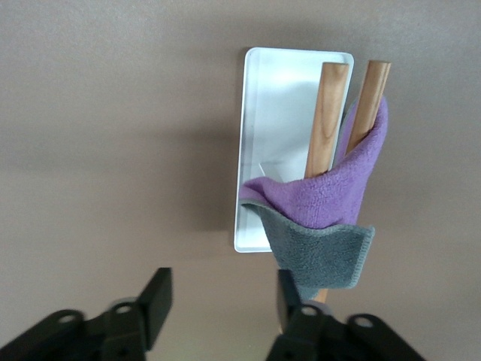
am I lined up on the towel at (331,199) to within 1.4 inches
no

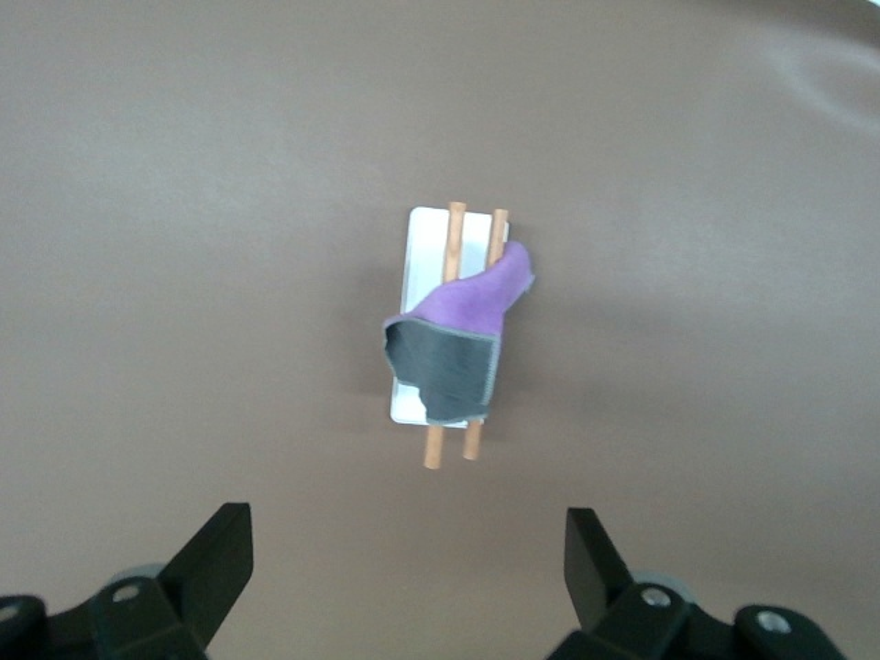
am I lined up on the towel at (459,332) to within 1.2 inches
no

